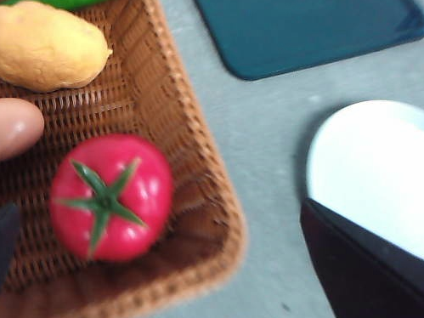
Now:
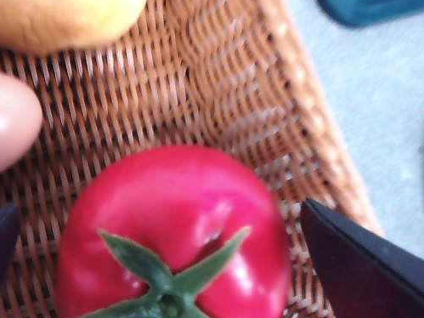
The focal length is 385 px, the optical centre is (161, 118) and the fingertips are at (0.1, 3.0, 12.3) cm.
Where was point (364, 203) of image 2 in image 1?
[222, 167]
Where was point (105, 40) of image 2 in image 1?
[81, 83]
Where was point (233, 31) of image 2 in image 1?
[156, 79]
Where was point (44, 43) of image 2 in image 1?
[48, 85]
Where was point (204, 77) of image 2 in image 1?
[143, 107]
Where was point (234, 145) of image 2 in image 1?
[160, 145]
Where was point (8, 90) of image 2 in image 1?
[26, 109]
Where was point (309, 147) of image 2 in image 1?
[193, 139]
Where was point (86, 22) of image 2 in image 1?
[70, 72]
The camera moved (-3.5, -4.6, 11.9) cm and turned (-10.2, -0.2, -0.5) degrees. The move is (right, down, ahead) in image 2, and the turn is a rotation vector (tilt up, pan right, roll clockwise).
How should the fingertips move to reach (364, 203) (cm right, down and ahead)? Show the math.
In image 1: (222, 167)
Lens distortion: small
With the camera's turn undone = (222, 167) rotated by (10.2, 0.2, 0.5) degrees = (223, 99)
Disparity in x = 223 - 364 = -141 px
Pixels from centre = 223 - 161 = 62 px
Depth = (focal length × move right - pixels from centre × move ahead) / disparity = (385 × (-3.5) - 62 × 11.9) / (-141) = (-1347.5 - 737.8) / (-141) = -2085.3 / (-141) = 14.8 cm
Right of the camera = (x - centre x) × depth / focal length = (364 - 161) × 14.8 / 385 = 7.8 cm
Down from the camera = (y - centre y) × depth / focal length = (203 - 118) × 14.8 / 385 = 3.3 cm
Offset = (right, down, depth) - fingertips = (7.8, 3.3, 14.8) - (0.1, 3.0, 12.3) = (7.7, 0.3, 2.5) cm
Would the fingertips close on that exact spot? no
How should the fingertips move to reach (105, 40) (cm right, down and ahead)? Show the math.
In image 1: (81, 83)
Lens distortion: small
With the camera's turn undone = (81, 83) rotated by (10.2, 0.2, 0.5) degrees = (80, 11)
Disparity in y = 11 - 40 = -29 px
Pixels from centre = 11 - 118 = -107 px
Depth = (focal length × move down - pixels from centre × move ahead) / disparity = (385 × (-4.6) - (-107) × 11.9) / (-29) = (-1771 - (-1273.3)) / (-29) = -497.7 / (-29) = 17.2 cm
Right of the camera = (x - centre x) × depth / focal length = (105 - 161) × 17.2 / 385 = -2.5 cm
Down from the camera = (y - centre y) × depth / focal length = (40 - 118) × 17.2 / 385 = -3.5 cm
Offset = (right, down, depth) - fingertips = (-2.5, -3.5, 17.2) - (0.1, 3.0, 12.3) = (-2.6, -6.5, 4.9) cm
Would the fingertips close on that exact spot? no
